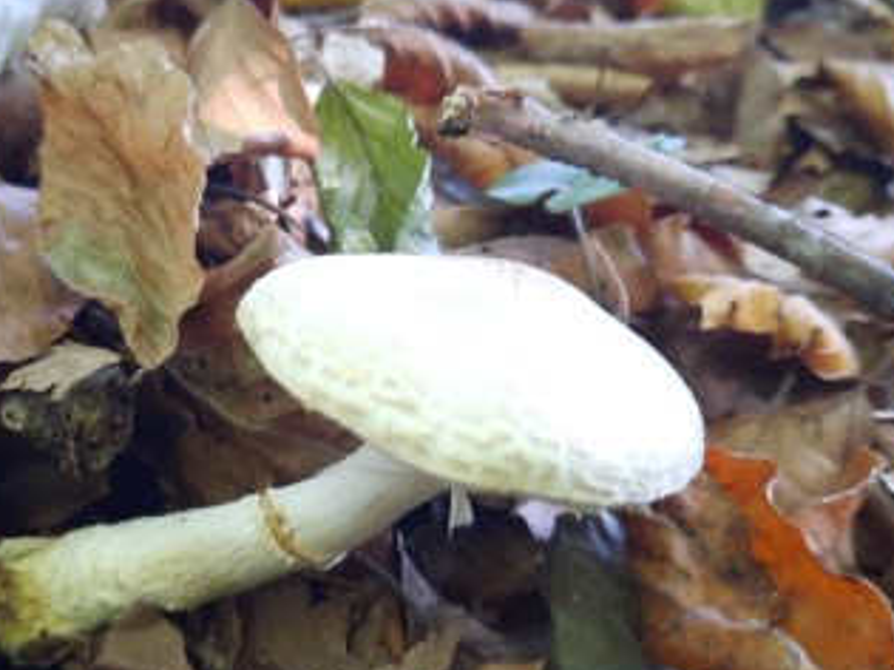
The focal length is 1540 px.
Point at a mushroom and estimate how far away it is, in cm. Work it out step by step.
Position in the image: (412, 421)
Opposite edges: (9, 580), (634, 336)
Size in pixels = sqrt((634 - 9)^2 + (580 - 336)^2) = 671 px
Physical size: about 7.8 cm
Depth = focal length * physical size / size in pixels = 1540 * 7.8 / 671 = 17.9 cm
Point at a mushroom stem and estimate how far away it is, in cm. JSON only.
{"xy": [200, 549], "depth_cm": 20.9}
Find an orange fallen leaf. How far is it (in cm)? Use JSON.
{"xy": [770, 614], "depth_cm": 21.4}
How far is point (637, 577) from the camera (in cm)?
21.9
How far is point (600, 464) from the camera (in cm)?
17.0
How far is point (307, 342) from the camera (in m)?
0.175
